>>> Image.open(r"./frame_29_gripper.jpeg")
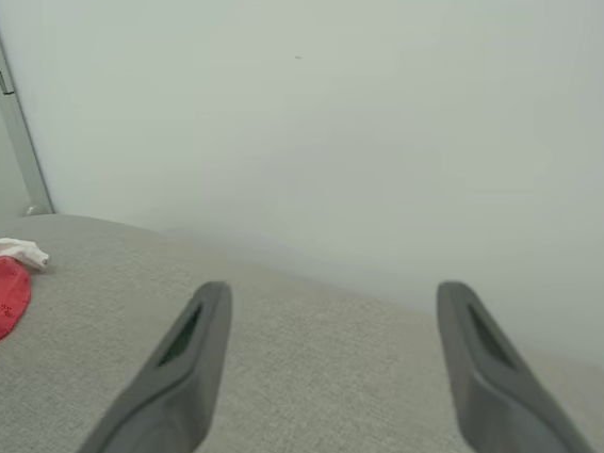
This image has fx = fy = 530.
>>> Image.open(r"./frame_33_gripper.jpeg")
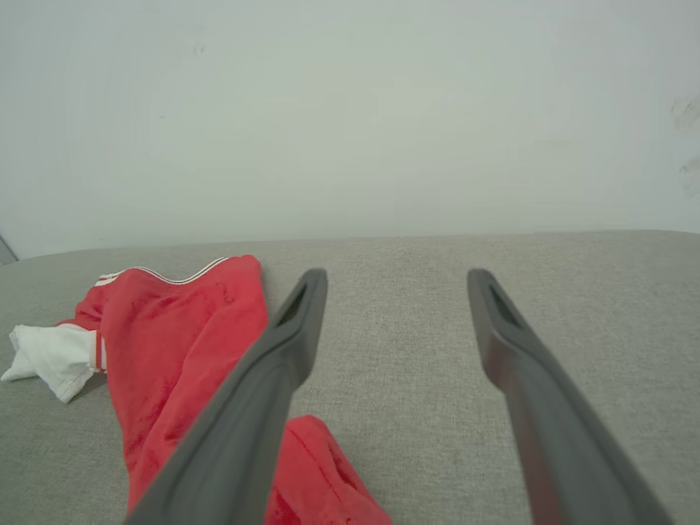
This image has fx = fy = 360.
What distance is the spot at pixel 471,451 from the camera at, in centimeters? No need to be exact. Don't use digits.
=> twenty-one centimetres
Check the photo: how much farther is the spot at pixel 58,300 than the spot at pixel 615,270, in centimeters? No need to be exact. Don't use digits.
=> thirteen centimetres
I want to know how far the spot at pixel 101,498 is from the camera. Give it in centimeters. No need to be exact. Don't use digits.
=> twenty-four centimetres
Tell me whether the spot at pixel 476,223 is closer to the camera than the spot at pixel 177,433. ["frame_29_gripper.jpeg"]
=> no
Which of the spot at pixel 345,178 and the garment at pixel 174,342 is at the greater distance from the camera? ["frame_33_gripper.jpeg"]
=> the spot at pixel 345,178
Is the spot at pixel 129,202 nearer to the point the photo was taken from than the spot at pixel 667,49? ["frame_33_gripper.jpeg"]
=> no
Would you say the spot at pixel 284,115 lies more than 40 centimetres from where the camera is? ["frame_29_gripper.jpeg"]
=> yes
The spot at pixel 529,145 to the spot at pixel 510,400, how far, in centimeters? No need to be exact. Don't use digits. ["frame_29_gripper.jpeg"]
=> forty-three centimetres
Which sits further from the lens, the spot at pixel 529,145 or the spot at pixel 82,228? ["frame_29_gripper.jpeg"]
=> the spot at pixel 82,228
